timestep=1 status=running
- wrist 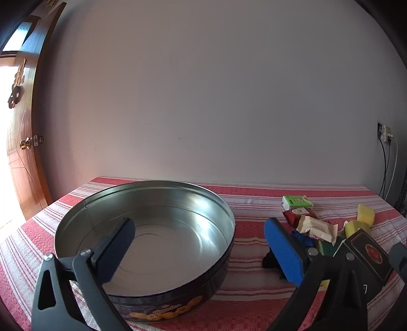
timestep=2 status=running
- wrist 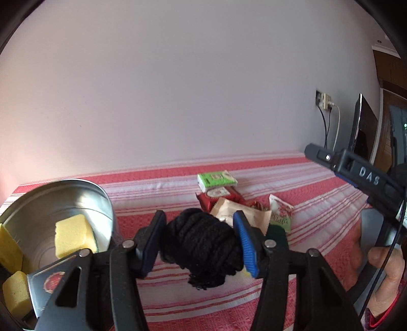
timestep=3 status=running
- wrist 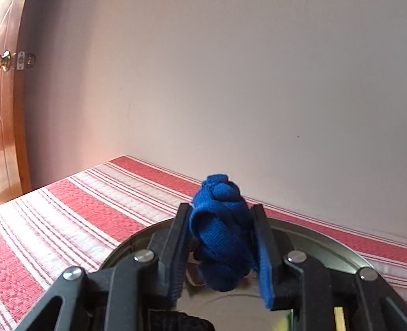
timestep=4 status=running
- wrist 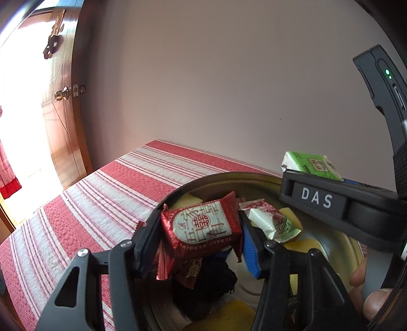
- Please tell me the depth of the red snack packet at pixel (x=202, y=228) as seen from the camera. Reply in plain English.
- The red snack packet at pixel (x=202, y=228) appears at a camera distance of 3.7 inches.
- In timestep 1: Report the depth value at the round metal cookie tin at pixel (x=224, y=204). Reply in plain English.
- Seen from the camera, the round metal cookie tin at pixel (x=224, y=204) lies at a depth of 9.1 inches.
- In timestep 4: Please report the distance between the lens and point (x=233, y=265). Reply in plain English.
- The depth of point (x=233, y=265) is 6.7 inches.
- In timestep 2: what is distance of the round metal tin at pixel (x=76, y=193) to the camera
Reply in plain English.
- The distance from the camera to the round metal tin at pixel (x=76, y=193) comes out to 8.6 inches.
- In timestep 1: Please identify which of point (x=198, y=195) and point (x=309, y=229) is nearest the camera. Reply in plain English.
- Of point (x=198, y=195) and point (x=309, y=229), the lower depth value goes to point (x=309, y=229).
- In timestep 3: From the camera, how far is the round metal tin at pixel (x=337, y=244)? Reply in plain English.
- The range from the camera to the round metal tin at pixel (x=337, y=244) is 8.9 inches.
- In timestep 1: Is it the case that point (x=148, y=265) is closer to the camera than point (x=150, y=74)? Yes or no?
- Yes.
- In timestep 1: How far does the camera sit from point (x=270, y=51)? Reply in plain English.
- The camera is separated from point (x=270, y=51) by 13.0 inches.
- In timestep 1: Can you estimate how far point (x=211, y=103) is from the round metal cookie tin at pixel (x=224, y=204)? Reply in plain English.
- A string stretched from the round metal cookie tin at pixel (x=224, y=204) to point (x=211, y=103) would measure 12.3 inches.
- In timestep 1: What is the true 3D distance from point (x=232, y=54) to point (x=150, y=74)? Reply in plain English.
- The 3D distance between point (x=232, y=54) and point (x=150, y=74) comes to 10.2 inches.
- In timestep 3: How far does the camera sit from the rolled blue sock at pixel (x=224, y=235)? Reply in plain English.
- Looking through the camera, the rolled blue sock at pixel (x=224, y=235) is about 3.6 inches away.
